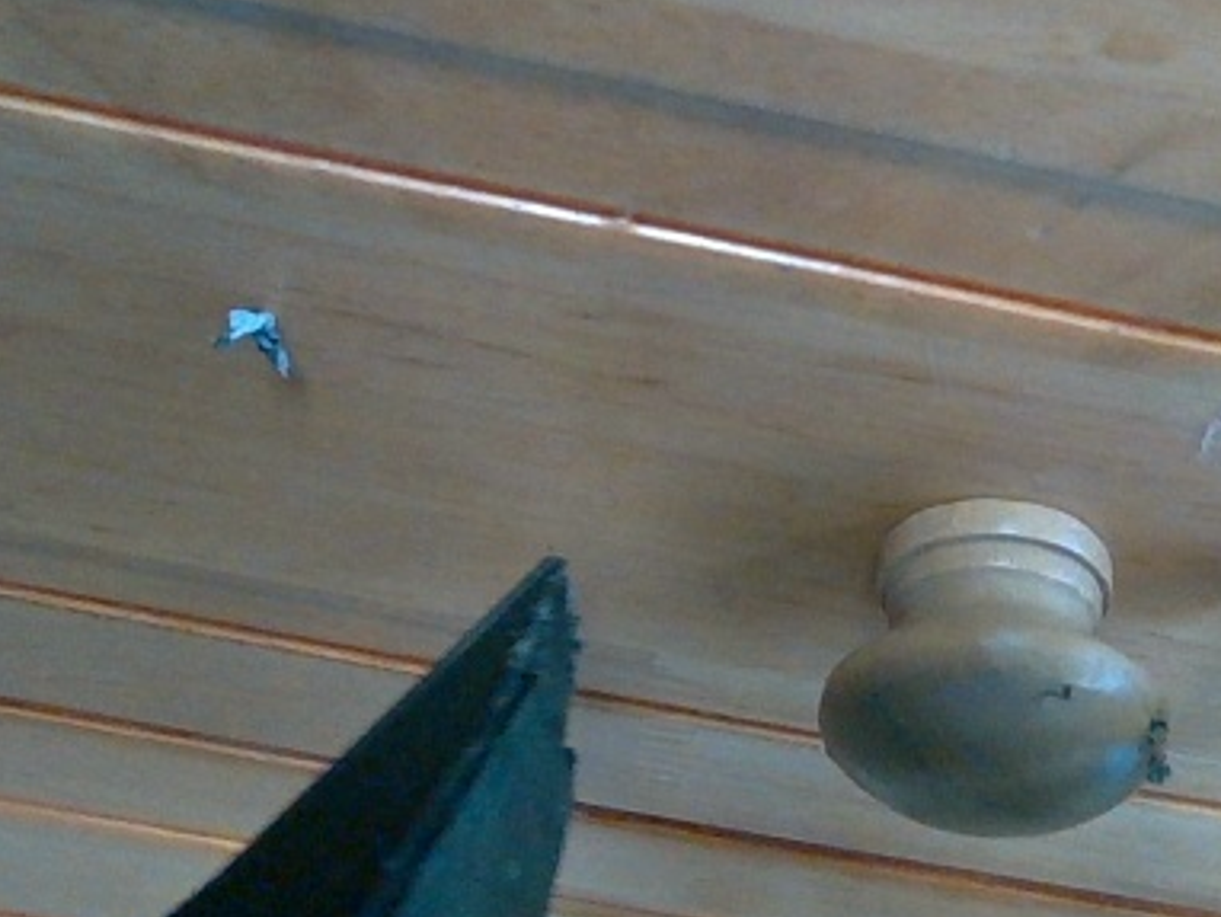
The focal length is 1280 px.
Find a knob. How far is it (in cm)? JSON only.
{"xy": [995, 685], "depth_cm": 8.7}
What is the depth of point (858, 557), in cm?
10.6
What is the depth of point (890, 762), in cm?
9.3
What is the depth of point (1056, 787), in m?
0.09
